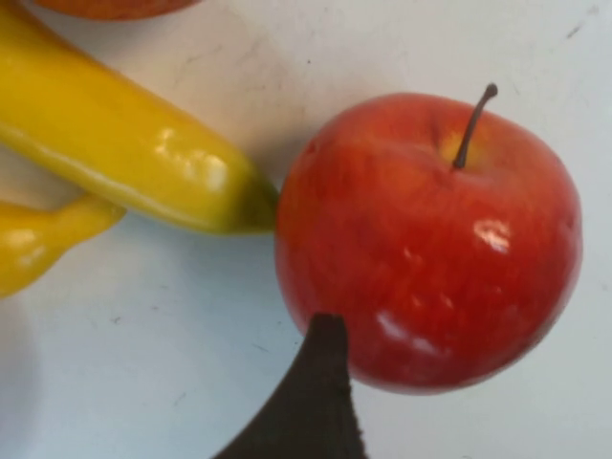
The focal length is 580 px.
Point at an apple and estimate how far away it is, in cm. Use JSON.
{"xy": [430, 219], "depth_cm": 12.0}
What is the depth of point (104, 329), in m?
0.219
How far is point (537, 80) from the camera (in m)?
0.185
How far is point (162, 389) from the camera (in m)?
0.230
